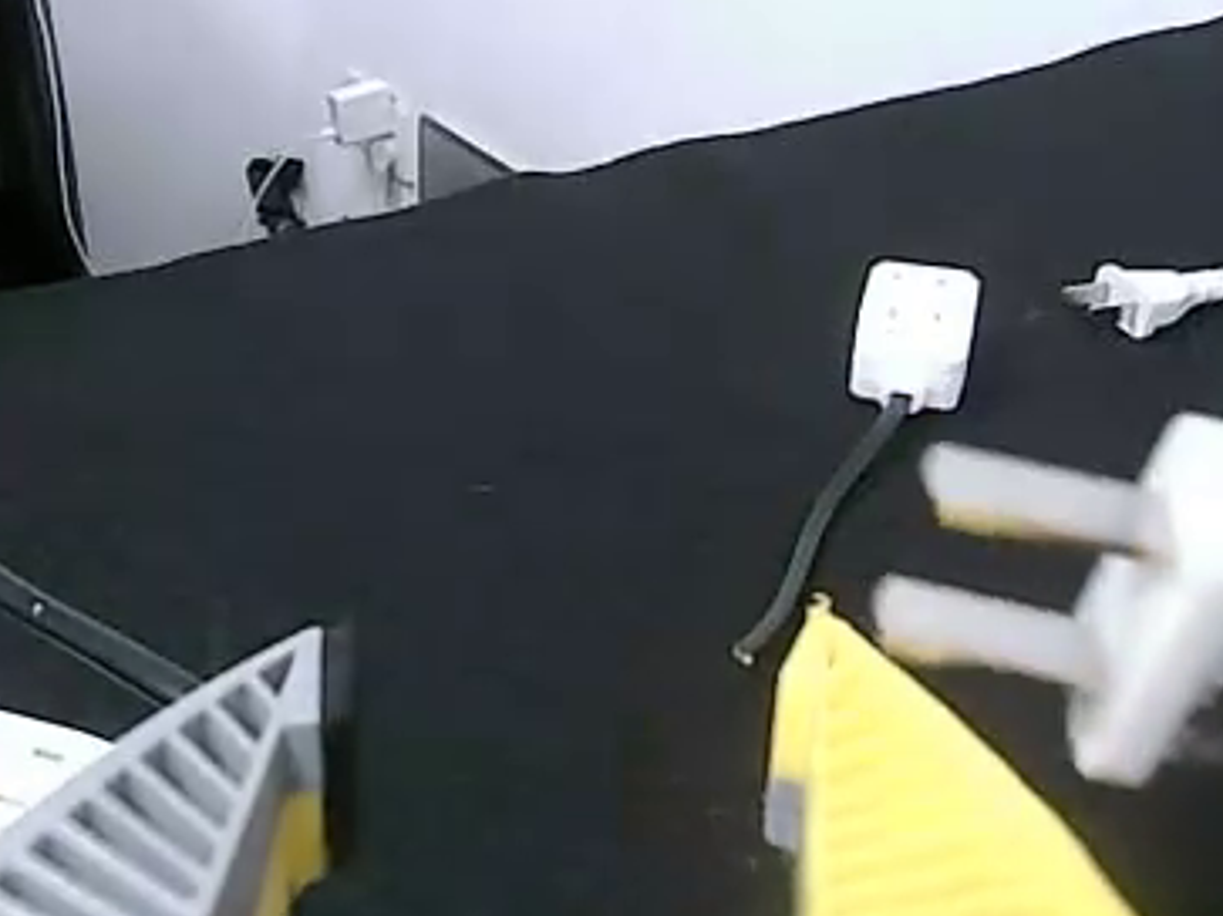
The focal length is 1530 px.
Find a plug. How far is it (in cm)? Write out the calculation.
Pixel: (1214, 540)
Opposite edges: (1049, 679), (1215, 418)
Size in the image = √((1215 - 1049)² + (679 - 418)²) = 309 px
True size ≈ 2.1 cm
Distance from the camera = focal length × true size / size in the image = 1530 × 2.1 / 309 = 10.4 cm
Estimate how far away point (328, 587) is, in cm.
34.2
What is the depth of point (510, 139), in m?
1.229
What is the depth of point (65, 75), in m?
1.420
